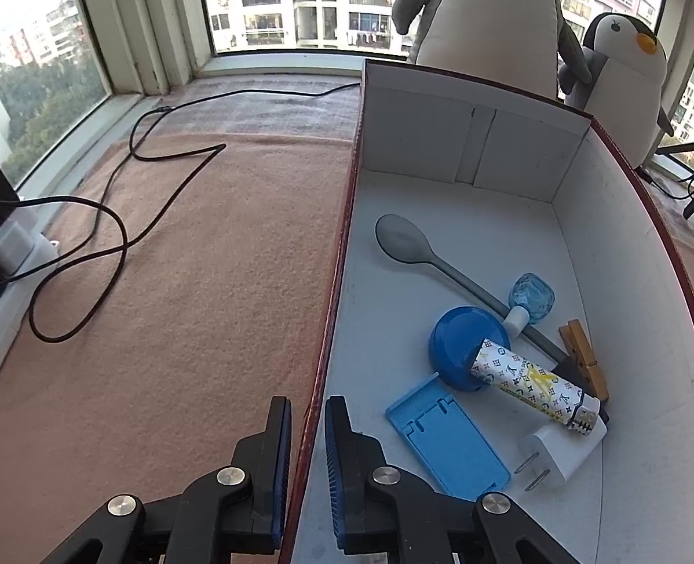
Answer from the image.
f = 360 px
The vector from the spot at pixel (x=80, y=225) to the wooden clothespin near (x=583, y=355) has a length of 42.0 cm.
From where the picture was taken, the table near (x=153, y=301) is about 21.8 cm away.
Relative to the camera, the wooden clothespin near (x=583, y=355) sits at a depth of 19.4 cm.
Taking the grey spoon near (x=406, y=243) as the reference, the spot at pixel (x=302, y=79) is farther away by 17.4 cm.
By my estimate, the white charger near (x=558, y=451) is 14.9 cm from the camera.
By my estimate, the patterned lighter near (x=529, y=382) is 16.5 cm from the camera.
The Euclidean distance from the blue round lid near (x=459, y=347) to the white charger near (x=558, y=451) measures 8.3 cm.
In the depth comparison of the blue phone stand near (x=447, y=446) and the long box near (x=499, y=174), the closer one is the blue phone stand.
